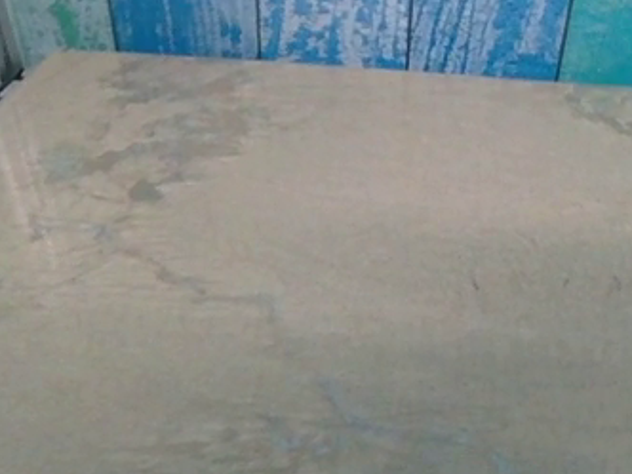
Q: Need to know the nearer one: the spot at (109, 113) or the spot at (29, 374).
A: the spot at (29, 374)
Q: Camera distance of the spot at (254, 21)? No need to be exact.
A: 476 millimeters
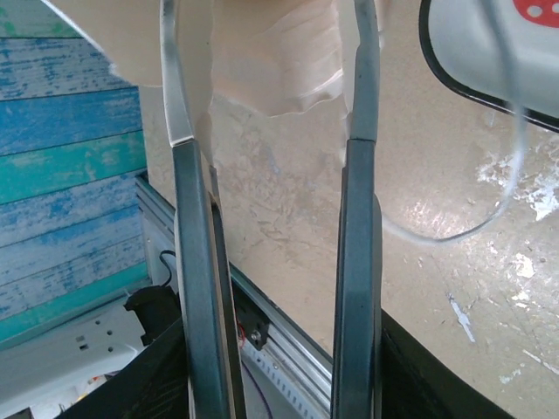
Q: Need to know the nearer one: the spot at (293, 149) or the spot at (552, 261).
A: the spot at (552, 261)
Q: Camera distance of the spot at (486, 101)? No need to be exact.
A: 174 millimeters
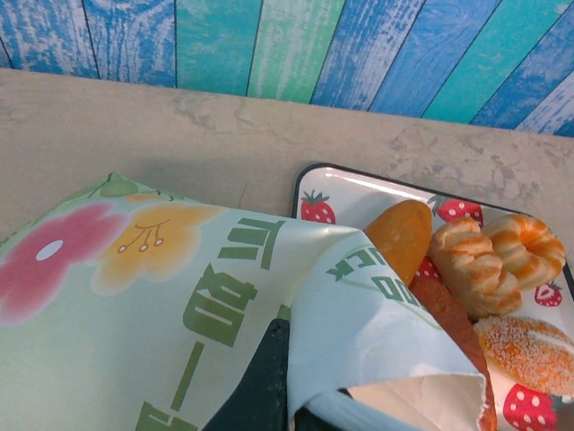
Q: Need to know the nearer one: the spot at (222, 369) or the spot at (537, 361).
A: the spot at (222, 369)
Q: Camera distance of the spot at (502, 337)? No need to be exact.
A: 327 millimeters
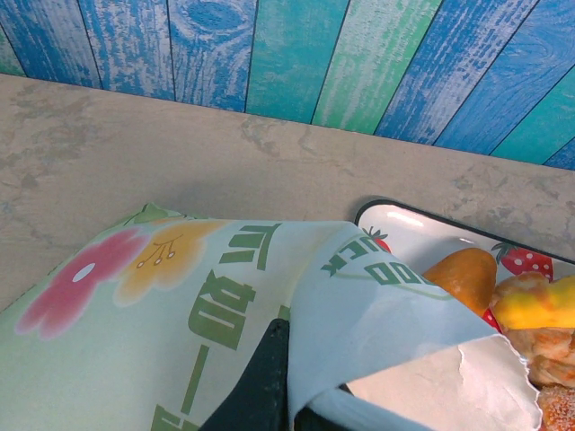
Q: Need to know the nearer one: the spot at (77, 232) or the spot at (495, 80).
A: the spot at (77, 232)
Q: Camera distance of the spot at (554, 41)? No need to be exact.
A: 392 millimeters
